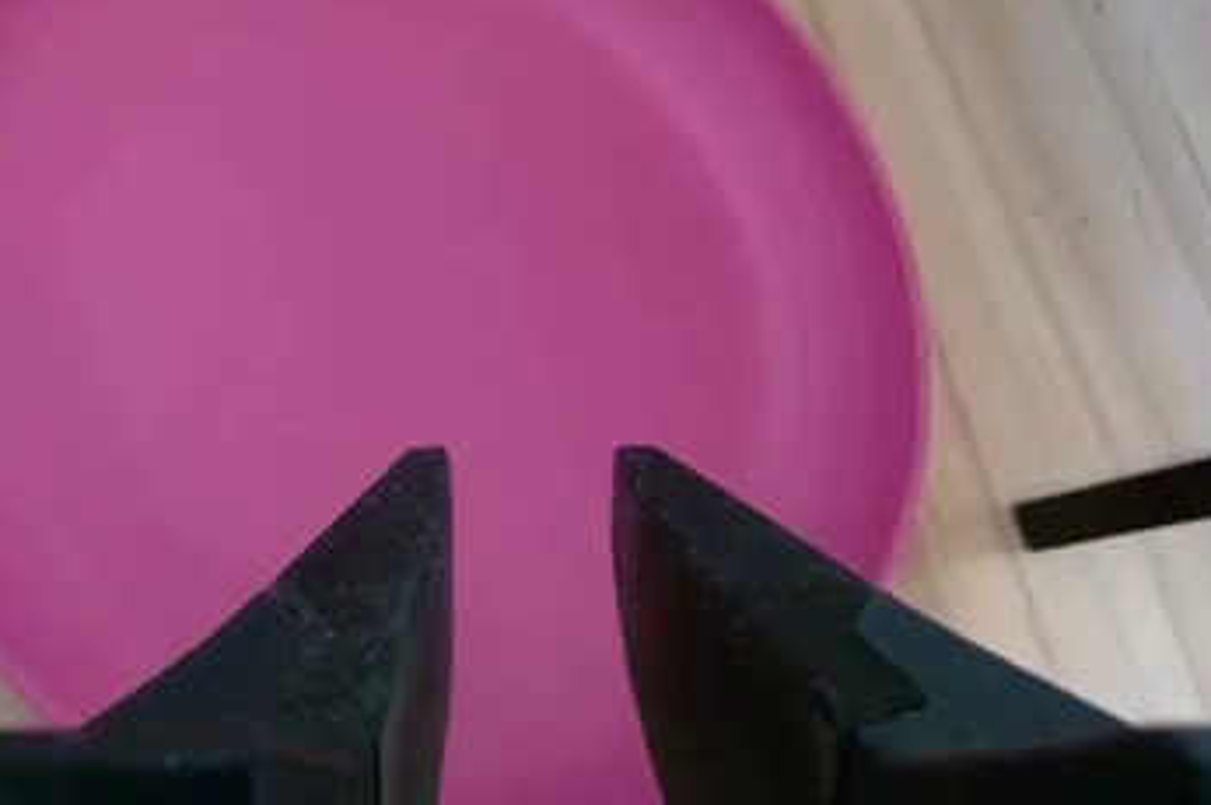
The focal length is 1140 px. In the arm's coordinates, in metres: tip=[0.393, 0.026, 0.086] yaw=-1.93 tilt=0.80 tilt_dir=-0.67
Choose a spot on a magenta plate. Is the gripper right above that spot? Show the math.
Magenta plate: pixel (376, 257)
Spot straight below the gripper: (328, 612)
Error right in the picture ≈ 0.004 m
Error up in the picture ≈ 0.066 m
Picture right, in the arm's axes = (cos(yaw), sin(yaw)) = (cos(-1.93), sin(-1.93)) = (-0.352, -0.936)
Picture up, in the arm's axes = (-sin(yaw), cos(yaw)) = (0.936, -0.352)
Move = error right · picture right + error up · picture up = 0.004 · (-0.352, -0.936) + 0.066 · (0.936, -0.352) = (0.060, -0.027) m
Goal = tip + move = (0.393, 0.026) + (0.060, -0.027) = (0.453, -0.001) m
Length of the move = √(0.060² + (-0.027)²) = 0.066 m
Lined up (within 0.02 m)? 0.066 ≥ 0.02, so no
